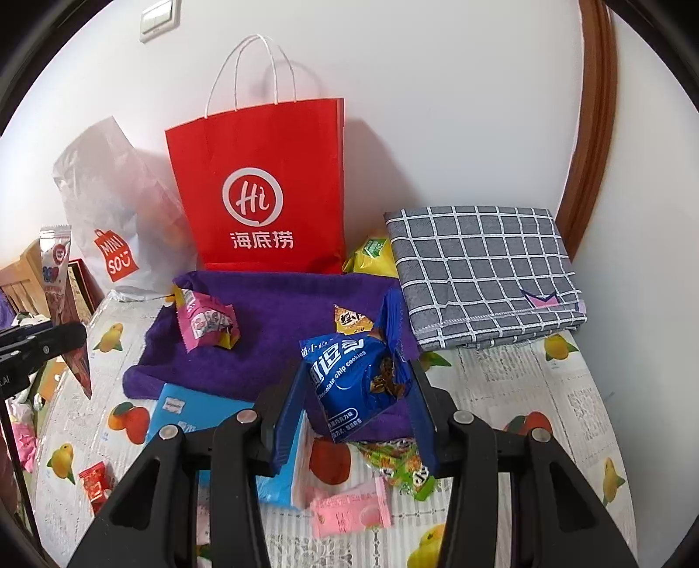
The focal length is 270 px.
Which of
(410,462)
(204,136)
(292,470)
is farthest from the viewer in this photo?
(204,136)

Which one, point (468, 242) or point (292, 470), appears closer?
point (292, 470)

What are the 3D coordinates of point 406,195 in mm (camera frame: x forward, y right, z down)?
(432, 88, -175)

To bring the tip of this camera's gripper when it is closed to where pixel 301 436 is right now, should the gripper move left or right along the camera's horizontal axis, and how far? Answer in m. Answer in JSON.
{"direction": "left", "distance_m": 0.046}

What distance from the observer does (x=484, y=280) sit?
1.206 feet

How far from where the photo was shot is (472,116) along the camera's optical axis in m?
0.334

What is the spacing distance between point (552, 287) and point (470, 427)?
1.403ft

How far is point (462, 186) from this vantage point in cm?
41.7

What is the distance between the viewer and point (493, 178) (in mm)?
403

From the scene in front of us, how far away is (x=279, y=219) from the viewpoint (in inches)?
12.90

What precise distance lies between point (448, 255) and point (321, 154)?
232 millimetres

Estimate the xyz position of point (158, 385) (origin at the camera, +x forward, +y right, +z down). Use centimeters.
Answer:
(23.6, -22.6, 10.1)

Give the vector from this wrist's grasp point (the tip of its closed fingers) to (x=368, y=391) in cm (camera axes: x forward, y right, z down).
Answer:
(-1.9, 0.5, 0.4)

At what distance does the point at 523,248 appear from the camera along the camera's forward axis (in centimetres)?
39.4

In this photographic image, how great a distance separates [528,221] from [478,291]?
192 mm

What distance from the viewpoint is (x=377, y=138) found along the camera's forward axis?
37.0 cm

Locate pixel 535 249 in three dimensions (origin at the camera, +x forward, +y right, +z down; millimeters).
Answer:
(394, 319, -85)

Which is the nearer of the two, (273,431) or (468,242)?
(273,431)

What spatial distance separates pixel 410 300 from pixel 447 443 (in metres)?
0.277

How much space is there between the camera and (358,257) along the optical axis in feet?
1.307

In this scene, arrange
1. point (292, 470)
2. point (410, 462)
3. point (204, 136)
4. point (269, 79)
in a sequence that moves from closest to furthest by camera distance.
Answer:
point (292, 470) → point (410, 462) → point (204, 136) → point (269, 79)

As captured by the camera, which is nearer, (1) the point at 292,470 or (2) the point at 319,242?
(1) the point at 292,470

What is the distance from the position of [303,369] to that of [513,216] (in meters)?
0.453

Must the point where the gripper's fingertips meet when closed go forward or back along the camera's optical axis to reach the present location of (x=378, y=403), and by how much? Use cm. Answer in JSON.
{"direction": "back", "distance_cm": 1.8}

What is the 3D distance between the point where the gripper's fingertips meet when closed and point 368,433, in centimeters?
13.2

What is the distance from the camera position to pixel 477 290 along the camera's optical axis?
358 mm

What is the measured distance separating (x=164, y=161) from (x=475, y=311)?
1.880ft
